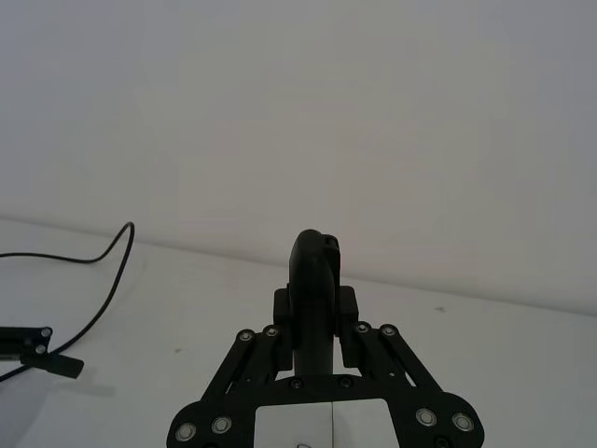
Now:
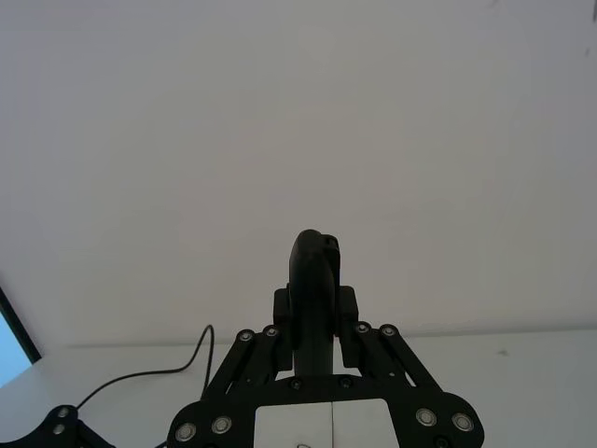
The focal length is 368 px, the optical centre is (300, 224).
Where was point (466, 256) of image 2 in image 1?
[429, 209]
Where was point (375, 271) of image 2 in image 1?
[333, 203]
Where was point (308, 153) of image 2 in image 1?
[300, 48]
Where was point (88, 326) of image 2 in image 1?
out of view
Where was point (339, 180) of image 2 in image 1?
[325, 90]
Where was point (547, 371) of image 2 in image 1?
[475, 331]
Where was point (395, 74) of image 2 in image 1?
out of view
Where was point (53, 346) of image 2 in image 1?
out of view
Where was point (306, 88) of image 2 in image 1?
out of view
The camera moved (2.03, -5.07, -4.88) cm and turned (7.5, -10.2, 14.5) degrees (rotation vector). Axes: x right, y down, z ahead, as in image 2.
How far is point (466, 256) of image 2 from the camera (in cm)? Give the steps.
In image 1: (429, 209)
Lens distortion: small
Corrected for the turn = (429, 209) rotated by (-7.5, 10.2, -14.5) degrees = (505, 214)
Shift in y = 214 - 256 = -42 px
Pixels from centre = 214 - 224 = -10 px
Depth = (focal length * move down - pixels from centre * move ahead) / shift = (368 * (-5.07) - (-10) * (-4.88)) / (-42) = (-1865.76 - 48.8) / (-42) = -1914.56 / (-42) = 45.6 cm
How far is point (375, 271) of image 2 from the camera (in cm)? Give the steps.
In image 1: (333, 203)
Lens distortion: small
Corrected for the turn = (333, 203) rotated by (-7.5, 10.2, -14.5) degrees = (400, 235)
Shift in y = 235 - 271 = -36 px
Pixels from centre = 235 - 224 = 11 px
Depth = (focal length * move down - pixels from centre * move ahead) / shift = (368 * (-5.07) - 11 * (-4.88)) / (-36) = (-1865.76 - (-53.68)) / (-36) = -1812.08 / (-36) = 50.3 cm
